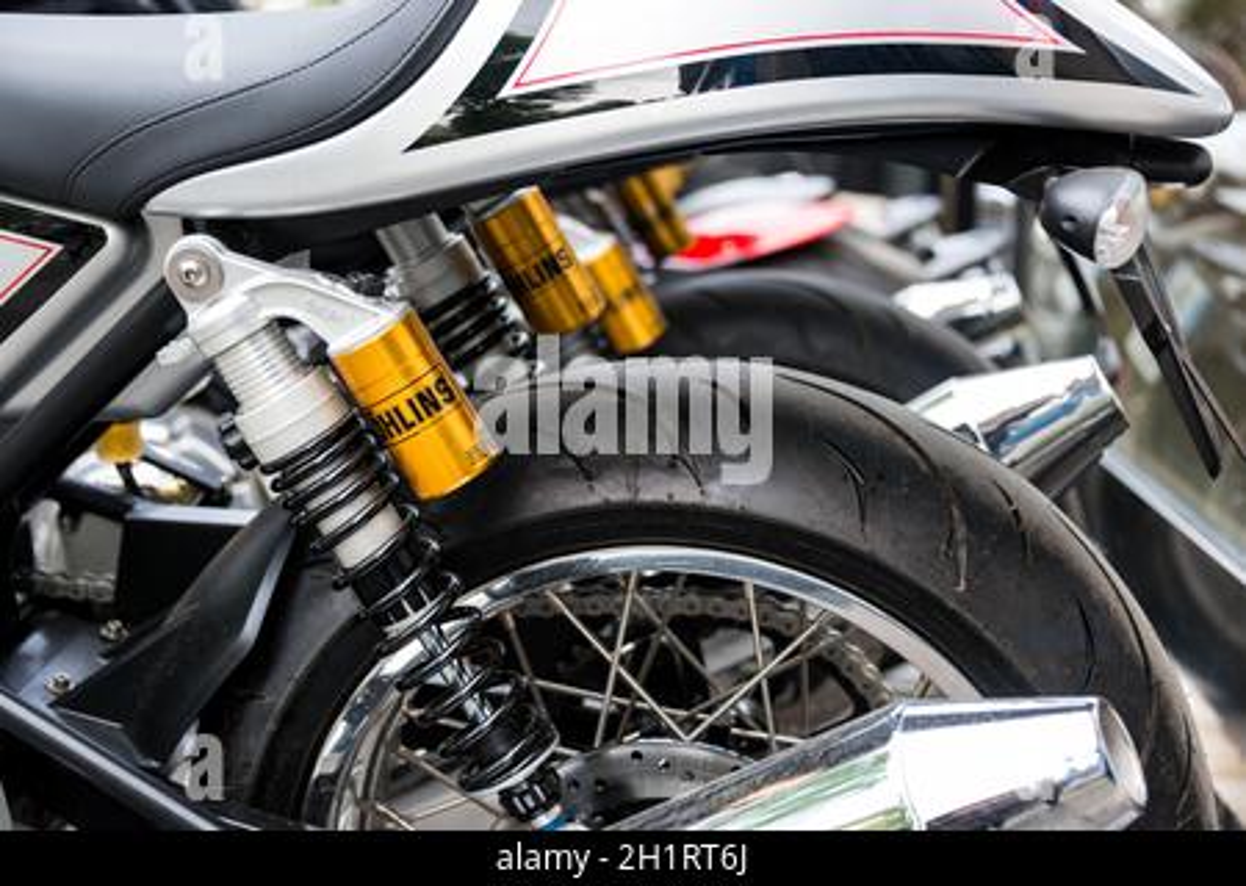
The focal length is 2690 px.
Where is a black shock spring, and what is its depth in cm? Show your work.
Location: (425, 618)
Opposite edges: (314, 441), (544, 812)
Span in pixels = √((544 − 314)² + (812 − 441)²) = 437 px
Physical span ≈ 27.0 cm
Distance from the camera = focal length × physical span ÷ span in pixels = 2690 × 27.0 ÷ 437 = 166.2 cm
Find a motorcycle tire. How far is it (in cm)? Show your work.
Location: (793, 519)
Opposite edges: (278, 602), (1108, 568)
Span in pixels = √((1108 − 278)² + (602 − 568)²) = 831 px
Physical span ≈ 51.9 cm
Distance from the camera = focal length × physical span ÷ span in pixels = 2690 × 51.9 ÷ 831 = 168.0 cm
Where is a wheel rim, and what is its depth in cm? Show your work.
Location: (557, 585)
Opposite edges: (319, 751), (895, 618)
Span in pixels = √((895 − 319)² + (751 − 618)²) = 591 px
Physical span ≈ 38.1 cm
Distance from the camera = focal length × physical span ÷ span in pixels = 2690 × 38.1 ÷ 591 = 173.4 cm
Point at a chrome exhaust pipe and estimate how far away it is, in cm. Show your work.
Location: (934, 776)
Opposite edges: (618, 826), (1133, 754)
Span in pixels = √((1133 − 618)² + (826 − 754)²) = 520 px
Physical span ≈ 29.8 cm
Distance from the camera = focal length × physical span ÷ span in pixels = 2690 × 29.8 ÷ 520 = 154.2 cm
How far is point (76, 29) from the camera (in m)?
1.69
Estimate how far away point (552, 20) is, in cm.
160.5
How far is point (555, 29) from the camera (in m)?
1.60
